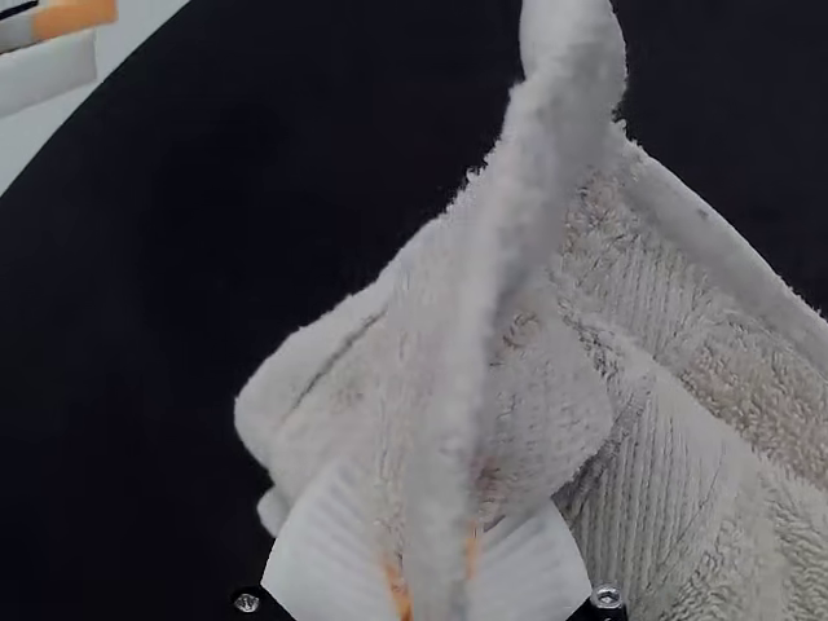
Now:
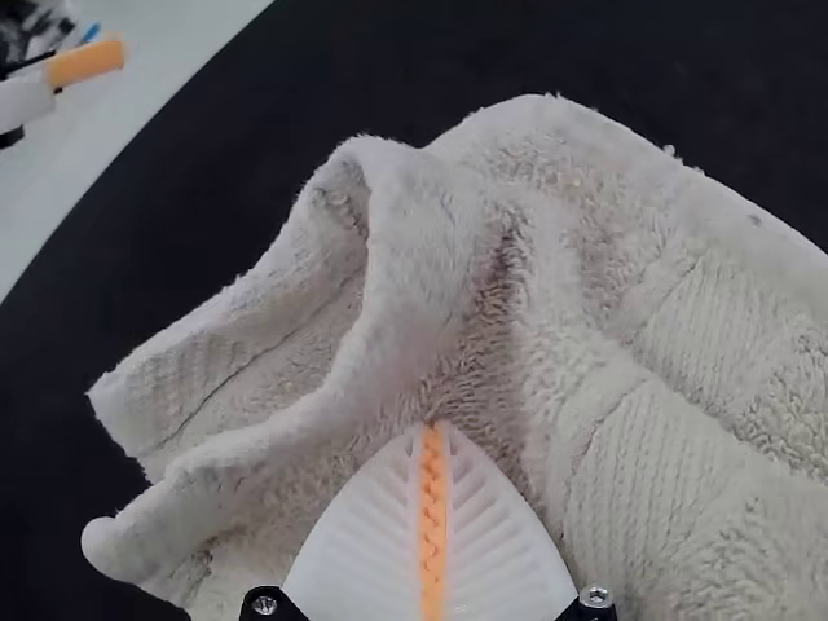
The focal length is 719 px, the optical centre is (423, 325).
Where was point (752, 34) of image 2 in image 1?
[686, 66]
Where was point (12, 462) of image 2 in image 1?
out of view
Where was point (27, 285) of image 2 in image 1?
out of view
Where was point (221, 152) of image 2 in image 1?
[174, 135]
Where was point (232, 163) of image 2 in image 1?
[188, 147]
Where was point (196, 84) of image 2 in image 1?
[132, 62]
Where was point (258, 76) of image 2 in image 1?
[202, 60]
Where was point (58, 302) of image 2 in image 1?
[11, 279]
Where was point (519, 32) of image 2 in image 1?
[470, 43]
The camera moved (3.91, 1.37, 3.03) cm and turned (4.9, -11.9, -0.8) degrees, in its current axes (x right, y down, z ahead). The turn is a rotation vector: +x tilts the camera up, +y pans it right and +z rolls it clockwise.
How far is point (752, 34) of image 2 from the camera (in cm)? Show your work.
Match in image 1: (686, 66)
Lens distortion: too large to triangulate
Depth ~ 16.4 cm
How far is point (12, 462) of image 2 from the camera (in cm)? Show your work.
Match in image 1: out of view, so can't triangulate
Depth ~ 26.2 cm
